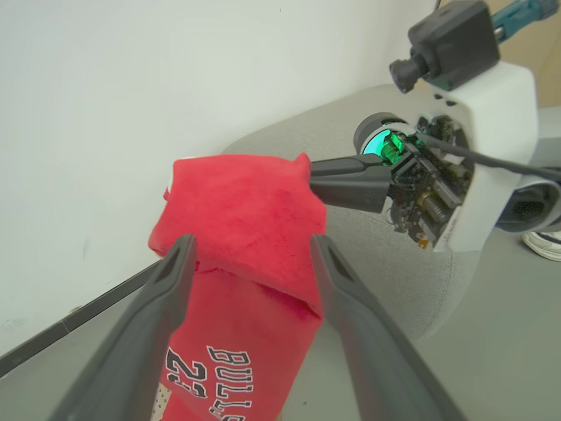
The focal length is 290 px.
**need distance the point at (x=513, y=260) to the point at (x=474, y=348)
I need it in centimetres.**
42

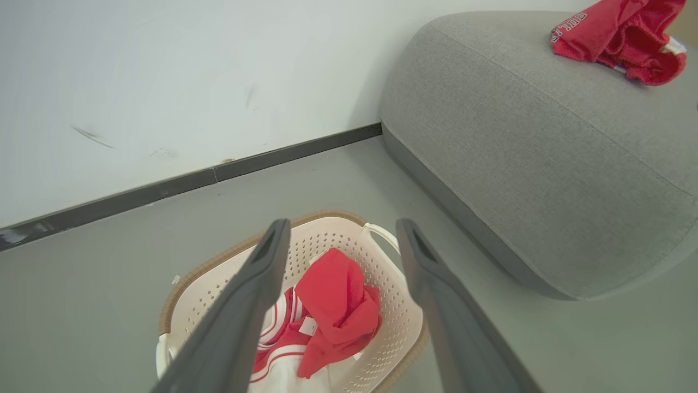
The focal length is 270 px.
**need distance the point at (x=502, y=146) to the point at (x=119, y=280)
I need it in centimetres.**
67

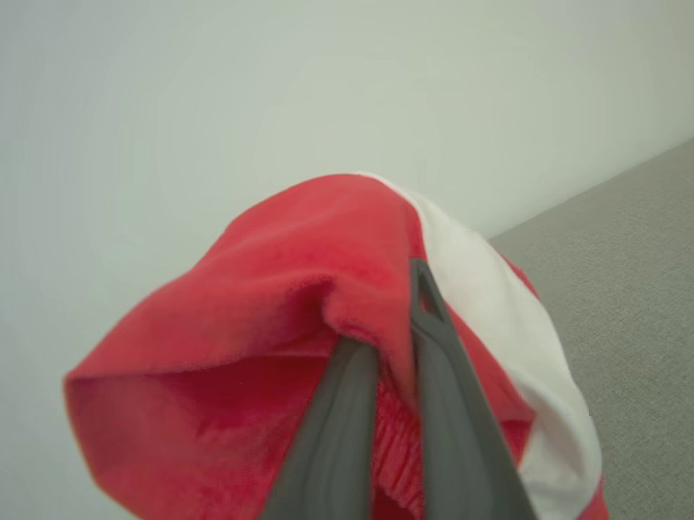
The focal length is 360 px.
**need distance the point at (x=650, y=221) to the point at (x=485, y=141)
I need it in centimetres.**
23

